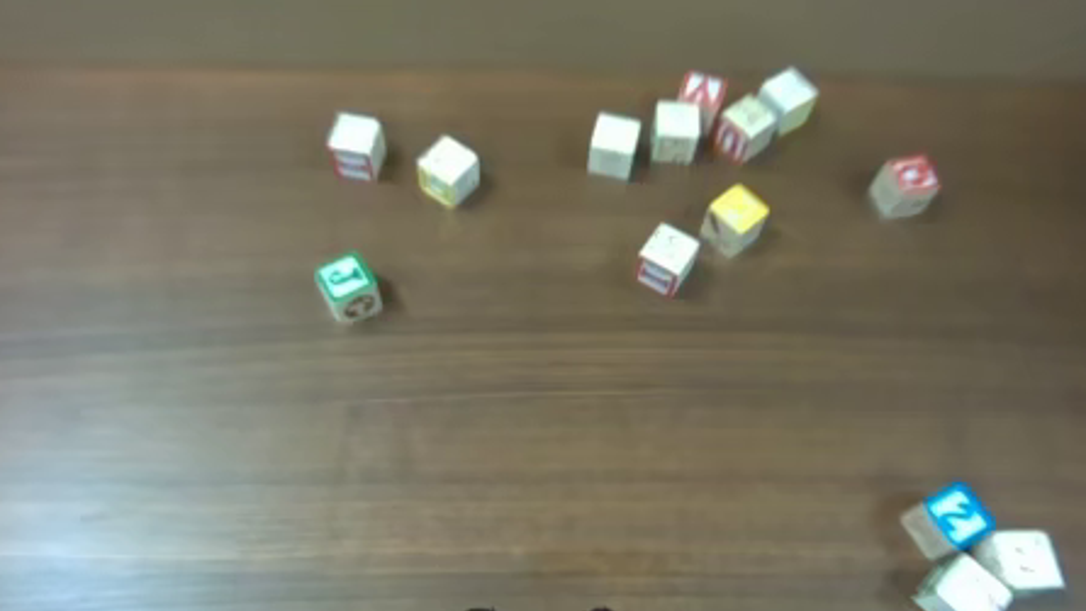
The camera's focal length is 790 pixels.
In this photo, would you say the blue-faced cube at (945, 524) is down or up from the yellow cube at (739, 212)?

down

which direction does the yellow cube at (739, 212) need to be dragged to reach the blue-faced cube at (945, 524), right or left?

right

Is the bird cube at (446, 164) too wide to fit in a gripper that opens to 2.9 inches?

no

